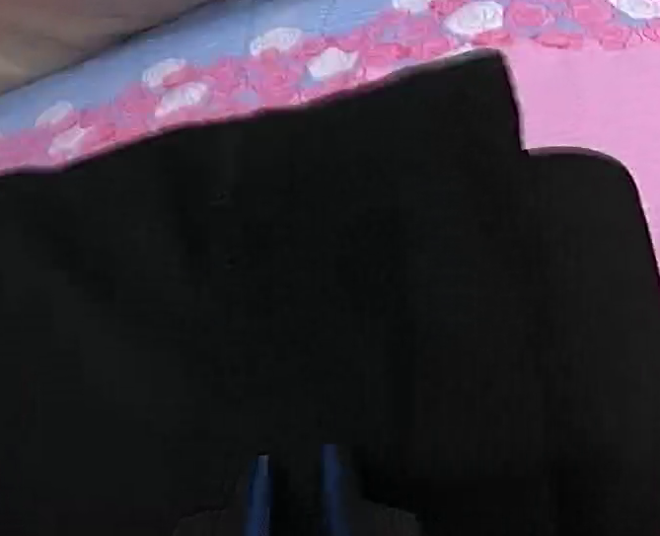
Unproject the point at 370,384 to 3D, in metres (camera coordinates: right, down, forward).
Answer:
(0.010, 0.027, 0.142)

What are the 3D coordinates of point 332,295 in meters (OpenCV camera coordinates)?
(0.001, 0.007, 0.162)

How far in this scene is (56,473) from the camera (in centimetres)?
15.0

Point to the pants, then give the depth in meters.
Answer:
(266, 303), 0.166 meters

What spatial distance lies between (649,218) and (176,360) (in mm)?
159

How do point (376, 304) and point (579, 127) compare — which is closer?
point (376, 304)

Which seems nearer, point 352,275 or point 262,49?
point 352,275

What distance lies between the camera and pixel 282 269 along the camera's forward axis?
0.172 meters

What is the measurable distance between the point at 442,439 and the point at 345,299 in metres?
0.048

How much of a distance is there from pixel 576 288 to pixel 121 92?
38.0 centimetres

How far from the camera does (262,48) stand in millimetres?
394

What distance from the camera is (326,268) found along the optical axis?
0.168 metres

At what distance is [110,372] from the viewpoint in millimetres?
164

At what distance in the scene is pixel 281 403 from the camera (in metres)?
0.145

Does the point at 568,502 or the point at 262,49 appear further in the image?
the point at 262,49

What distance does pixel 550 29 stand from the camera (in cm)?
30.3

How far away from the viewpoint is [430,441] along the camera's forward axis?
0.417 feet

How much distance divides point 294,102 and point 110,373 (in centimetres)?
20.1
